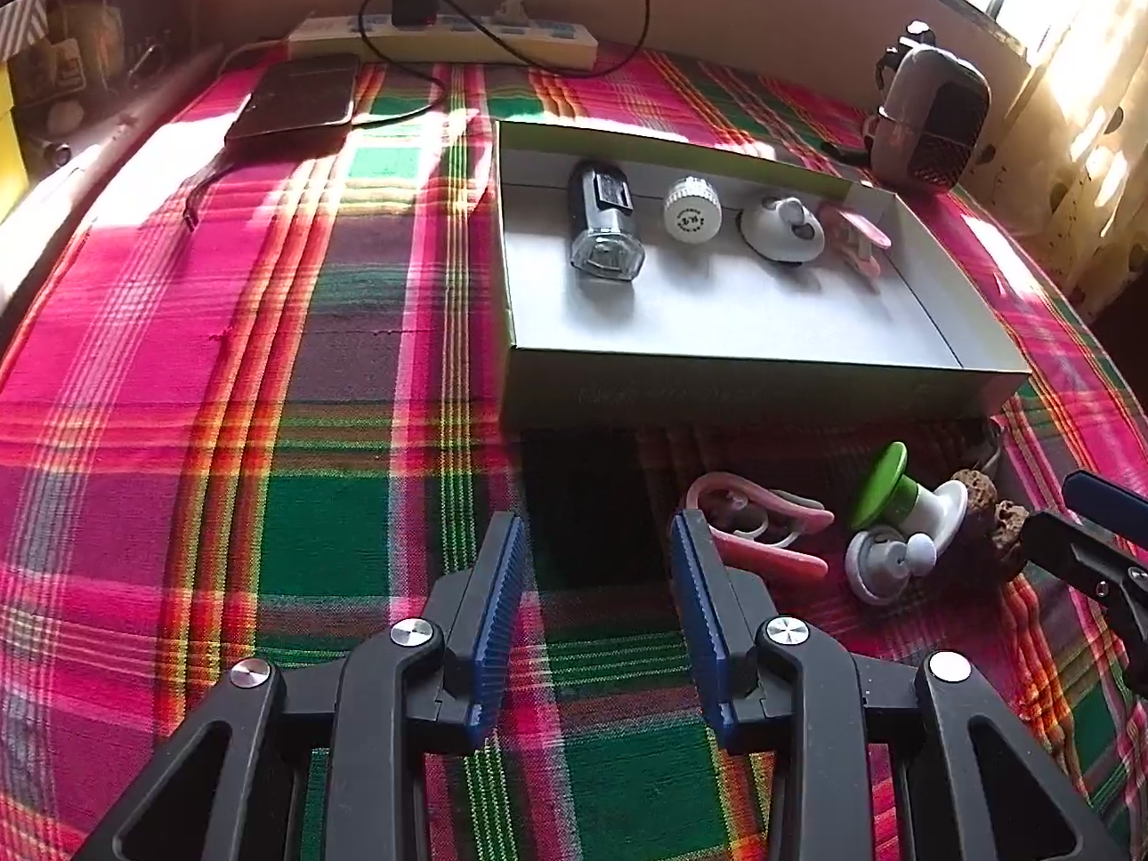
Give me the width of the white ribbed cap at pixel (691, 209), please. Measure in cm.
I'd estimate 2.7 centimeters.

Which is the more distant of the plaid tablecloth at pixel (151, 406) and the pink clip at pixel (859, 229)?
Probably the pink clip.

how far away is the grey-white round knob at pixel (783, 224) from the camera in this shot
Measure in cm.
Roughly 25.5 centimeters.

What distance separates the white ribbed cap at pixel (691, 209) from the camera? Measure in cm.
Approximately 23.7 centimeters.

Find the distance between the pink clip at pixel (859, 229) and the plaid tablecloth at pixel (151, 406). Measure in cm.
Close to 33.0 centimeters.

